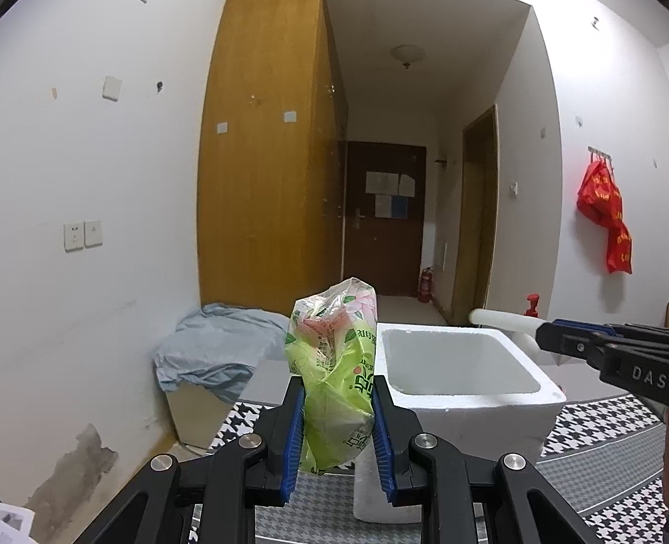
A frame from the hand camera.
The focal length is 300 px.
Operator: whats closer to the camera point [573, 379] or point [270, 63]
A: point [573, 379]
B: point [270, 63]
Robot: A
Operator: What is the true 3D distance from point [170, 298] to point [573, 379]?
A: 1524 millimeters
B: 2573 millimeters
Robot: A
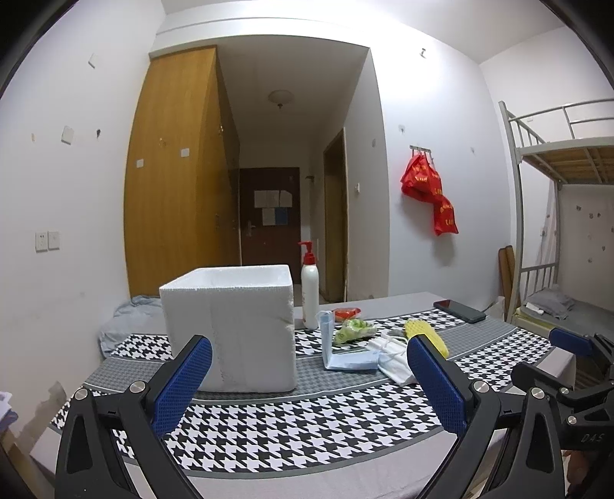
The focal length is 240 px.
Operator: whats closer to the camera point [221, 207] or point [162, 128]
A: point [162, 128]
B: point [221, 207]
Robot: A
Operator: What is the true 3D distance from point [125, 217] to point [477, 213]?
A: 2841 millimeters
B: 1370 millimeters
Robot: A
